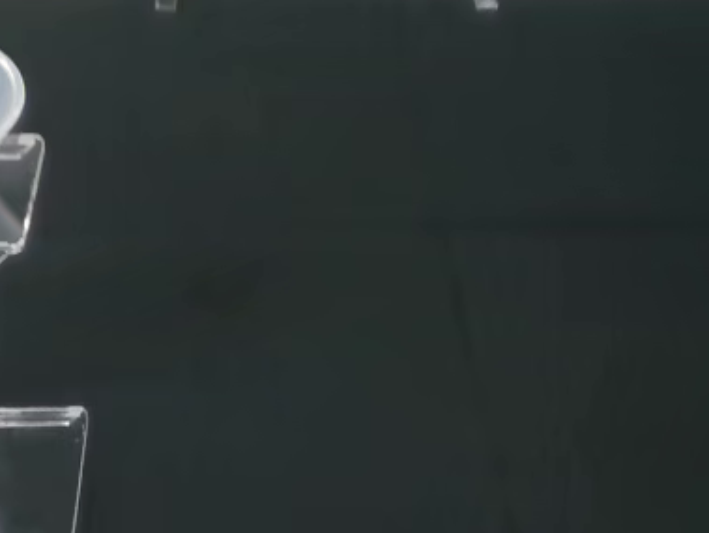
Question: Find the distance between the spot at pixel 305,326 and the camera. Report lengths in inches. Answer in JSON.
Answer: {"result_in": 26.3}

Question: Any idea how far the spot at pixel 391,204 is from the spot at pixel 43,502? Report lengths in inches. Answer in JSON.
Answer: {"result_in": 12.6}

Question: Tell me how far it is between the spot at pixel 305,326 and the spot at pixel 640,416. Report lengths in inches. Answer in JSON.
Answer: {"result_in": 7.6}

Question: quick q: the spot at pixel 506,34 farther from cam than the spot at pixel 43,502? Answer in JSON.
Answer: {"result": true}

